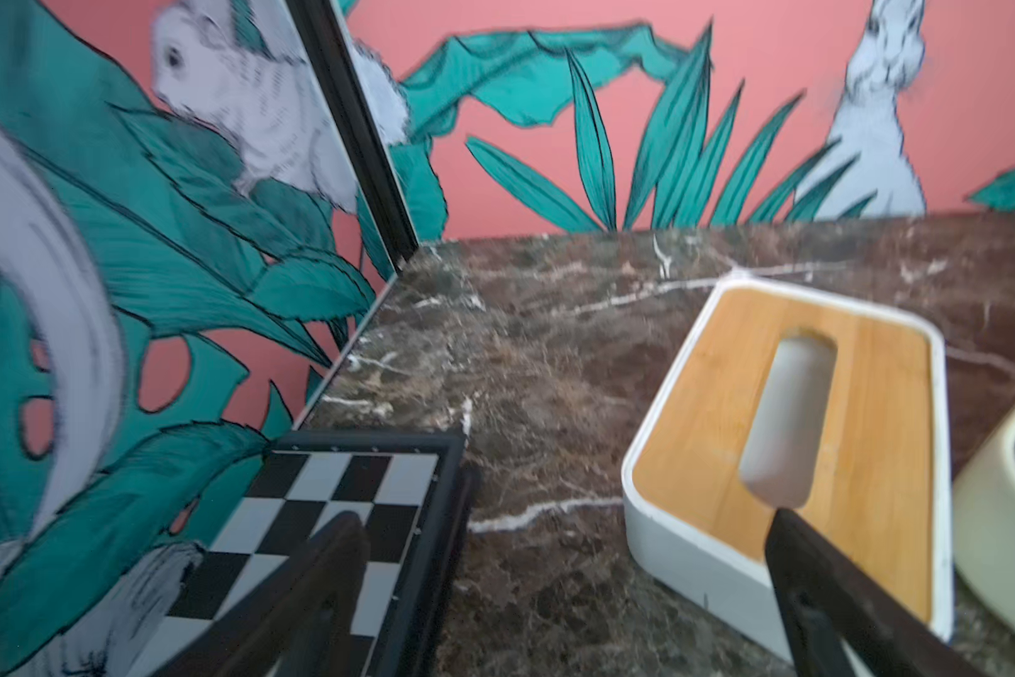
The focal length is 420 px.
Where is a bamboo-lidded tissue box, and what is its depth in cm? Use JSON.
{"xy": [850, 446], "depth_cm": 19.8}
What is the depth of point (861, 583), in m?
0.07
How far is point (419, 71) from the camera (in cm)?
45.1
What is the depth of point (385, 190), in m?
0.51
